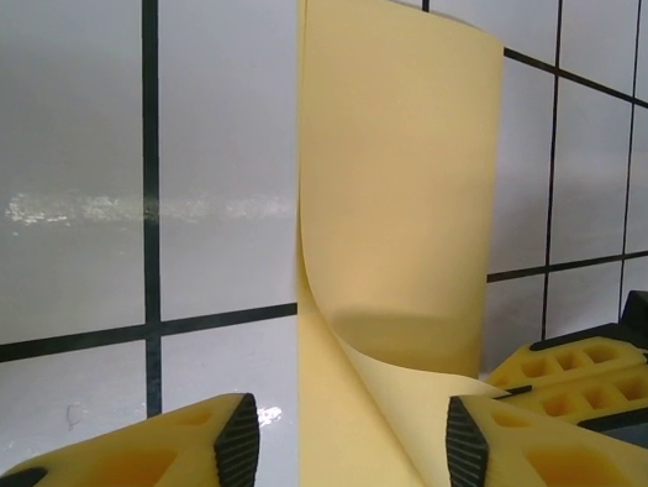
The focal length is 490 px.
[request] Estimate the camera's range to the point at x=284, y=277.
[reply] ~14.9 cm
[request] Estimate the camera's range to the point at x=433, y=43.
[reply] ~18.1 cm
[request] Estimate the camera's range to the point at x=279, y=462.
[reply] ~15.4 cm
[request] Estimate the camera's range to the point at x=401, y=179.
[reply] ~17.6 cm
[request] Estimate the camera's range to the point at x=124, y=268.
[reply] ~12.1 cm
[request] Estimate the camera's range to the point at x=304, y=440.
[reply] ~15.9 cm
